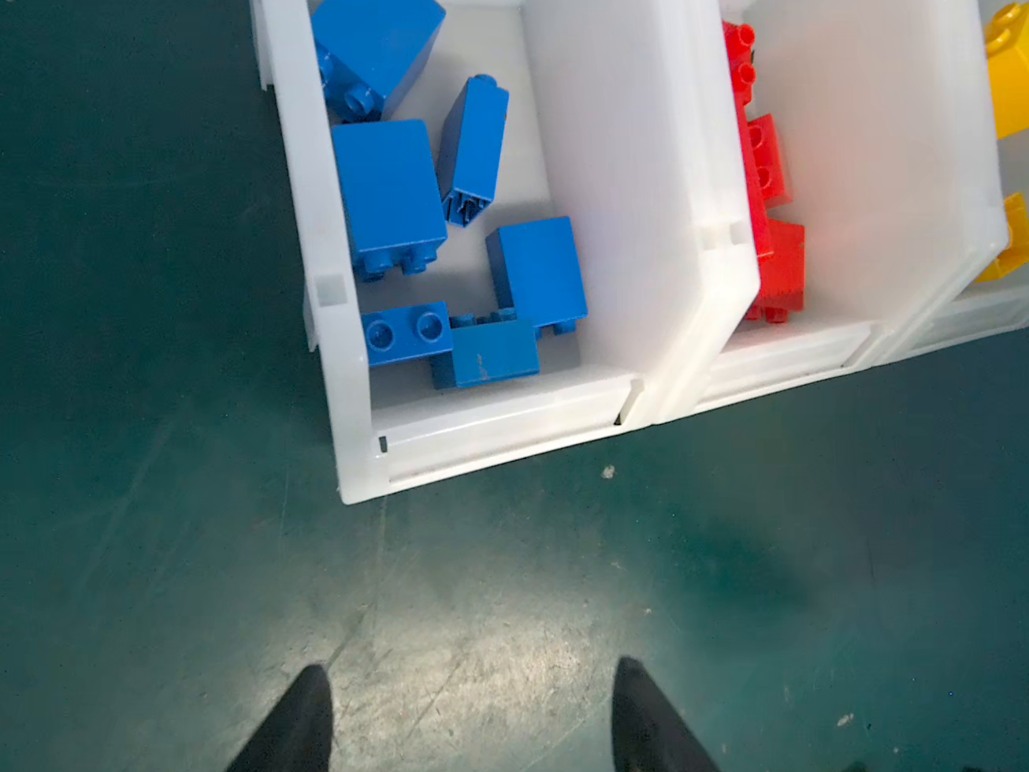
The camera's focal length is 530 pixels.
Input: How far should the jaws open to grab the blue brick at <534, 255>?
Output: 1.4 inches
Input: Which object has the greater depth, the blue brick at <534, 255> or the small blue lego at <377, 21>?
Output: the blue brick
